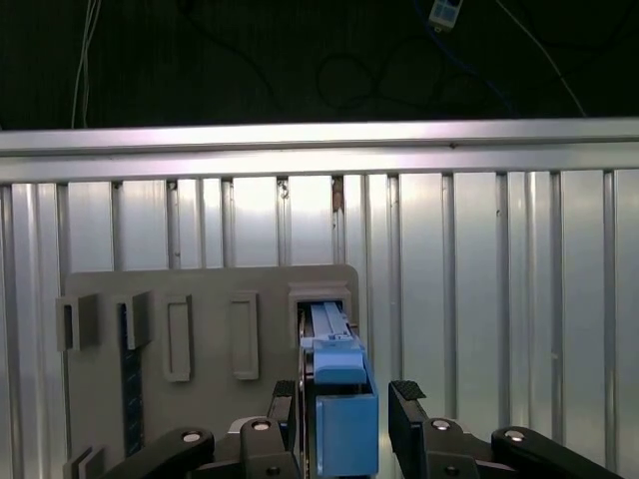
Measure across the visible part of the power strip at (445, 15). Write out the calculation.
Physical size ≈ 7.8 cm
Opposite edges: (429, 15), (457, 15)
Size in pixels = 457 - 429 = 28 px
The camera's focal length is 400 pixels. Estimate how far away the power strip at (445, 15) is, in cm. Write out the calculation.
Depth = focal length × physical size / size in pixels = 400 × 7.8 / 28 = 111.4 cm
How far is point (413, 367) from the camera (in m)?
0.29
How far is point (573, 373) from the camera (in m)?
0.29
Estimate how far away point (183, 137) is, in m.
0.28
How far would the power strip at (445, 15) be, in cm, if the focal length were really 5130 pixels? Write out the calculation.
Depth = focal length × physical size / size in pixels = 5130 × 7.8 / 28 = 1429.1 cm
